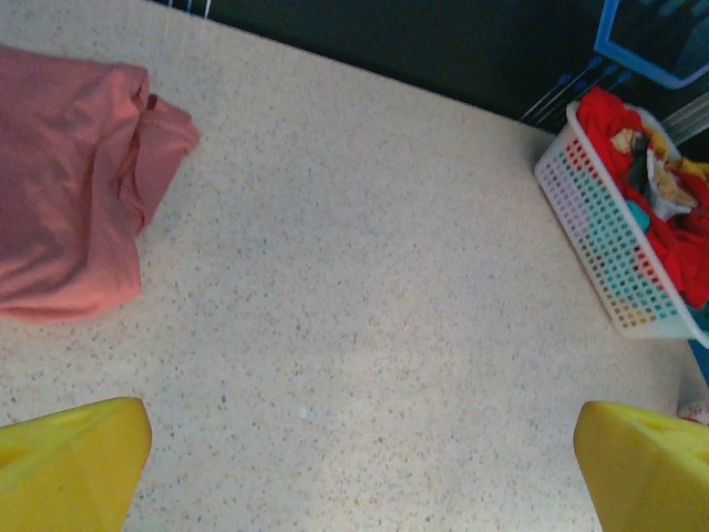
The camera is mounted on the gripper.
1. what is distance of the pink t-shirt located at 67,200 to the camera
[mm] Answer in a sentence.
Seen from the camera, the pink t-shirt located at 67,200 lies at a depth of 293 mm.
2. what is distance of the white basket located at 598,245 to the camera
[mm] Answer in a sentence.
Seen from the camera, the white basket located at 598,245 lies at a depth of 569 mm.
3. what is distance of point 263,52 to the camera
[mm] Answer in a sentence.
Seen from the camera, point 263,52 lies at a depth of 489 mm.
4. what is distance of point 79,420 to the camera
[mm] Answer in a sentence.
Seen from the camera, point 79,420 lies at a depth of 79 mm.
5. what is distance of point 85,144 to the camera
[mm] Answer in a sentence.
Seen from the camera, point 85,144 lies at a depth of 312 mm.
